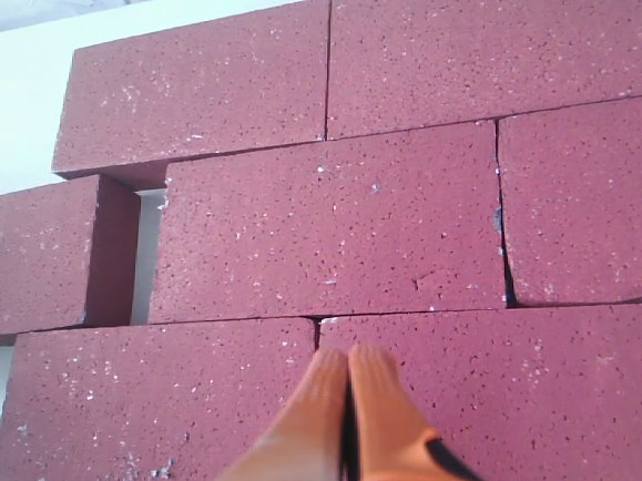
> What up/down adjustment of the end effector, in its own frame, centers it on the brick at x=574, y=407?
Down 10.5 cm.
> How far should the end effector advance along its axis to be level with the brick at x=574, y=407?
13.1 cm.
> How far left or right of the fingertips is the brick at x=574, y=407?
Right 11.5 cm.
